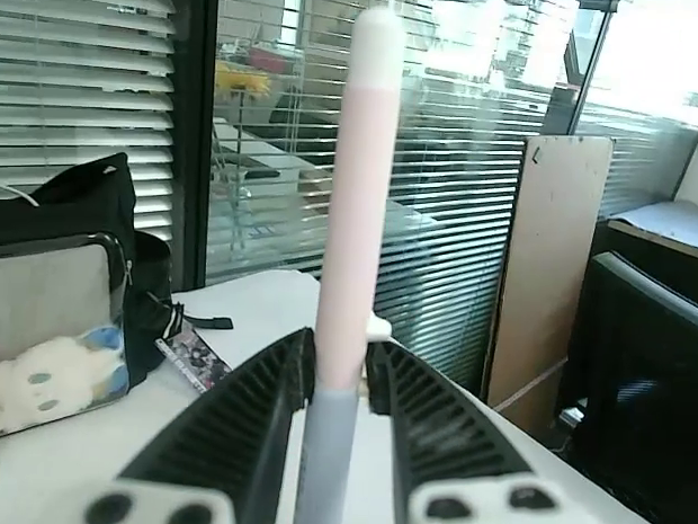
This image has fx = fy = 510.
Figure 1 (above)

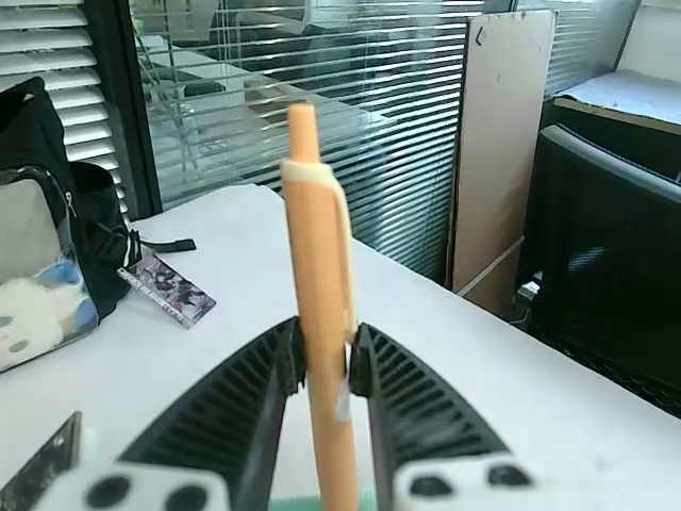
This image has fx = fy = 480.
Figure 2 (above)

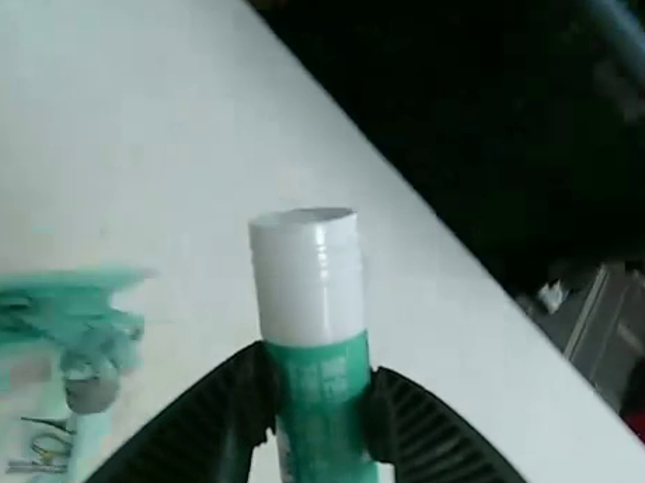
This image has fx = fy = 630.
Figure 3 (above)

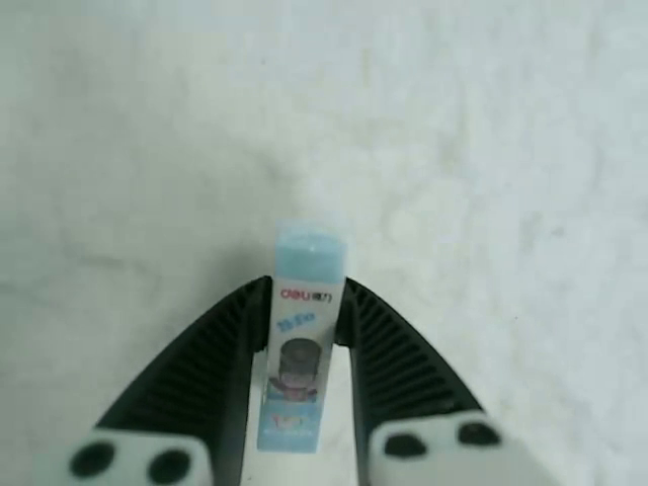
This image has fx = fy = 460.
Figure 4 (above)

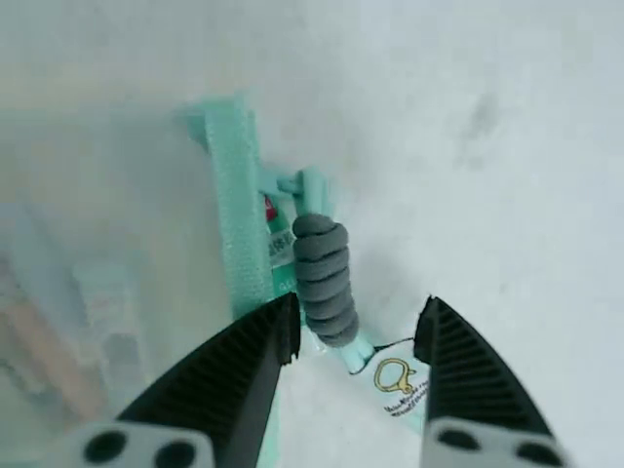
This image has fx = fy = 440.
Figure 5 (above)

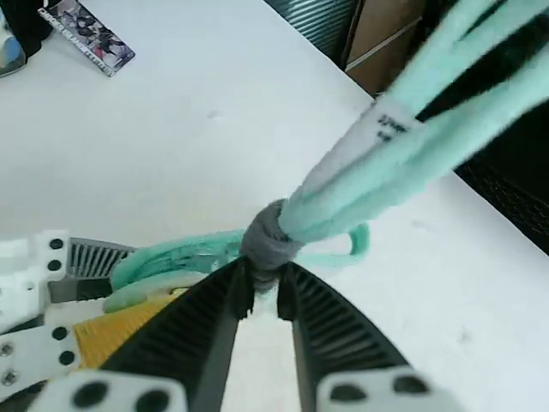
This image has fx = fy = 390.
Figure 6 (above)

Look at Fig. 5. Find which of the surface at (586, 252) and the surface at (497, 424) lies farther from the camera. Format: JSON {"answer": "surface at (586, 252)"}
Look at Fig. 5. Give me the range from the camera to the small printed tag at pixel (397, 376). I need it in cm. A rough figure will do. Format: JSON {"answer_cm": 18}
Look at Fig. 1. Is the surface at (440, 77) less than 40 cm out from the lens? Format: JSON {"answer": false}
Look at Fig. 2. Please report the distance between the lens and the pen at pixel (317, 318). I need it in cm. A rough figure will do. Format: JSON {"answer_cm": 13}
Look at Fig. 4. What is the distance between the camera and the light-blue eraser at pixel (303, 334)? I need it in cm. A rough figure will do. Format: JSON {"answer_cm": 12}
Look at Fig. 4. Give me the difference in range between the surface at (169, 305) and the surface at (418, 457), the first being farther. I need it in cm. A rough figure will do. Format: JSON {"answer_cm": 7}
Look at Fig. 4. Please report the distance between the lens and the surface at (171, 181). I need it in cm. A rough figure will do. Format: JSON {"answer_cm": 14}
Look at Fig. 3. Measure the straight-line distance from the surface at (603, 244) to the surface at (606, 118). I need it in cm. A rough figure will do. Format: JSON {"answer_cm": 14}
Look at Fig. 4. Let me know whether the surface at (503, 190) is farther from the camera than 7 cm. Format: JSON {"answer": true}
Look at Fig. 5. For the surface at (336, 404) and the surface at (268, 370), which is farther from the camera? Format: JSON {"answer": "surface at (336, 404)"}
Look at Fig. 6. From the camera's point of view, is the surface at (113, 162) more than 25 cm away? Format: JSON {"answer": true}
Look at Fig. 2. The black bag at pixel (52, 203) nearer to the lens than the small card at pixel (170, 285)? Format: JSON {"answer": true}
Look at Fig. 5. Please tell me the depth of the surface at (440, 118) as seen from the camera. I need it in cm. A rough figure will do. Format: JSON {"answer_cm": 16}
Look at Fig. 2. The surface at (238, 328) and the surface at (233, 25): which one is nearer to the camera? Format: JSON {"answer": "surface at (238, 328)"}
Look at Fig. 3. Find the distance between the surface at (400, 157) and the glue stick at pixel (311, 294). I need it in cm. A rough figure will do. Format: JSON {"answer_cm": 56}
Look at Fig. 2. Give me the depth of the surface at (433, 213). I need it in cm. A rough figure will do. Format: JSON {"answer_cm": 126}
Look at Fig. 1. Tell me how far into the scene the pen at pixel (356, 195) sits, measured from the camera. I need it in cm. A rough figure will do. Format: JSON {"answer_cm": 12}
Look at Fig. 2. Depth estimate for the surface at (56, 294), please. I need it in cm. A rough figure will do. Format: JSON {"answer_cm": 44}
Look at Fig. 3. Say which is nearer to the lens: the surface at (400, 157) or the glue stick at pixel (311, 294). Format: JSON {"answer": "glue stick at pixel (311, 294)"}
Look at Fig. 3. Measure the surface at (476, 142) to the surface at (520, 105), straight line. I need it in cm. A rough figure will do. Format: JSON {"answer_cm": 7}
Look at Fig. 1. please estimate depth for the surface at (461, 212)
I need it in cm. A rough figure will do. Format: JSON {"answer_cm": 110}
